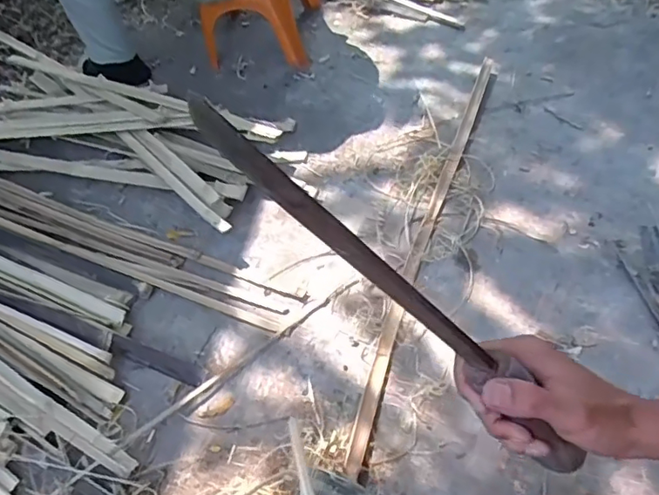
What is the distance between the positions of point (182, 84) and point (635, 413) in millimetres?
1589

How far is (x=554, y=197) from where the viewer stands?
1199mm

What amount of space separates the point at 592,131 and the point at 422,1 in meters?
0.779

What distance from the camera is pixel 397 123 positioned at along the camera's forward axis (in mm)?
1390

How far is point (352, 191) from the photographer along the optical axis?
1258mm

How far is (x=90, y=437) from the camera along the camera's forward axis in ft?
3.091

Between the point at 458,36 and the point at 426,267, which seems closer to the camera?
the point at 426,267

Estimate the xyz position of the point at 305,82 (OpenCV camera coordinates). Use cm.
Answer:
(-6.9, -47.6, 158.4)

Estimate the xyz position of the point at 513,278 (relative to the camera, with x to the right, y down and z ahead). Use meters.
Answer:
(0.364, 0.061, 1.085)

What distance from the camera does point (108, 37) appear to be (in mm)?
1531

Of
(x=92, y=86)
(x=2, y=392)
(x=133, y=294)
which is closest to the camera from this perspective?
(x=2, y=392)

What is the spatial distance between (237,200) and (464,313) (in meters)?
0.553

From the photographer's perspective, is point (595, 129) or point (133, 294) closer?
point (133, 294)

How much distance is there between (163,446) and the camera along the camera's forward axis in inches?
37.23

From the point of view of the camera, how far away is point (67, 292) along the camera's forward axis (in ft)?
3.668

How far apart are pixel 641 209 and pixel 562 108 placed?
1.189 ft

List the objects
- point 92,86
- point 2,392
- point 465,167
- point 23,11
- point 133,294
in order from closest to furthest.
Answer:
1. point 2,392
2. point 133,294
3. point 465,167
4. point 92,86
5. point 23,11

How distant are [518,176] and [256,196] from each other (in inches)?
23.26

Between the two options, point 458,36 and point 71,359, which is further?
point 458,36

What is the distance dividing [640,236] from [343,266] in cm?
60.2

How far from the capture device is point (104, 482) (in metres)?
0.885

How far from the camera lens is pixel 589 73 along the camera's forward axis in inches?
57.30

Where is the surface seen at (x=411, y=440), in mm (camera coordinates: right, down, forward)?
(134, 314, 894)
